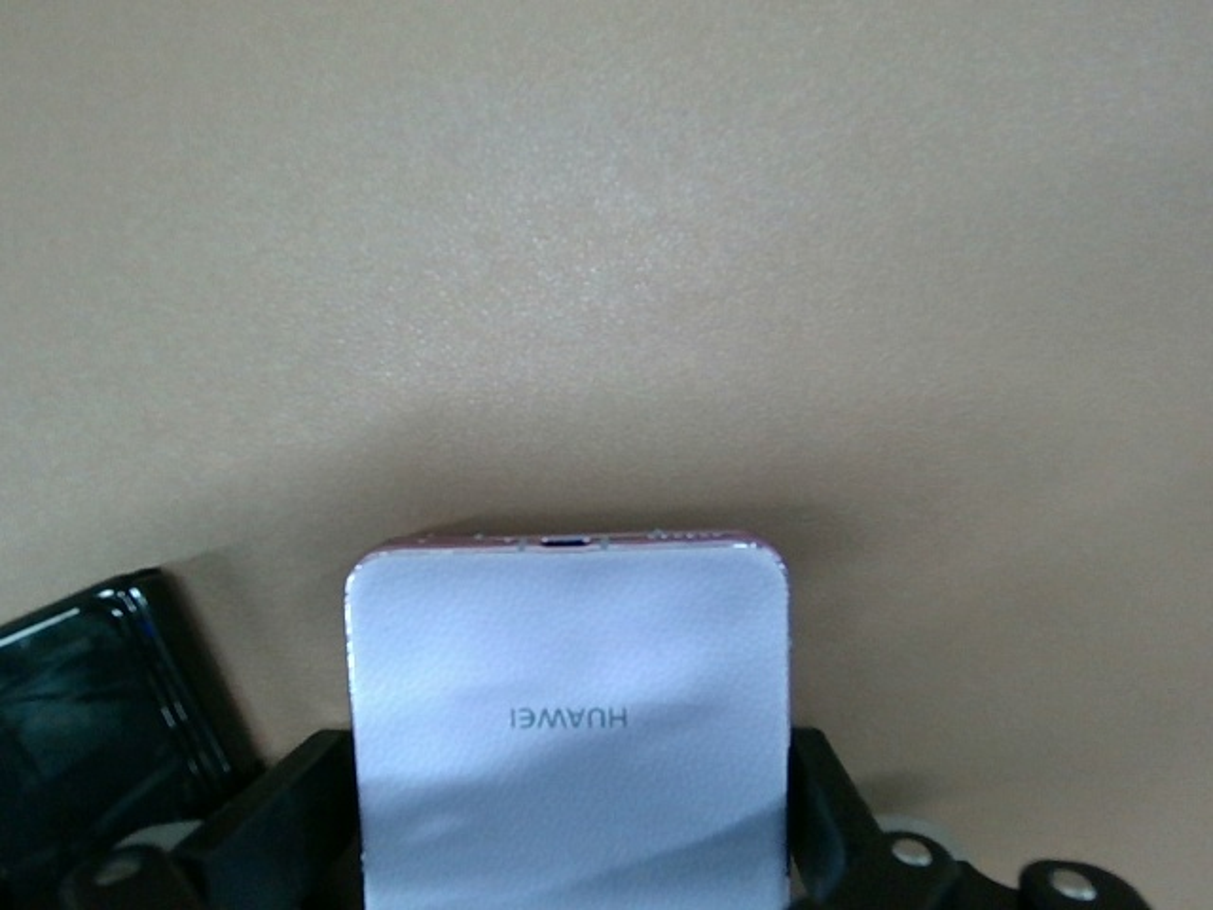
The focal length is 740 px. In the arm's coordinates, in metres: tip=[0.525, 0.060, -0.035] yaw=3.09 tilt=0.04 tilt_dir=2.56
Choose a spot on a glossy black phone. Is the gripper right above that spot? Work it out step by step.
Glossy black phone: pixel (95, 704)
Going straight down, the gripper lands at: (566, 741)
Error right in the image ≈ -0.078 m
Error up in the image ≈ 0.026 m
Image right, in the arm's axes = (cos(yaw), sin(yaw)) = (cos(3.09), sin(3.09)) = (-0.999, 0.052)
Image up, in the arm's axes = (-sin(yaw), cos(yaw)) = (-0.052, -0.999)
Move = error right × image right + error up × image up = -0.078 × (-0.999, 0.052) + 0.026 × (-0.052, -0.999) = (0.077, -0.030) m
New position = tip + move = (0.525, 0.060) + (0.077, -0.030) = (0.602, 0.030) m
Length of the move = √(0.077² + (-0.030)²) = 0.083 m
Lined up (within 0.02 m)? 0.083 ≥ 0.02, so no
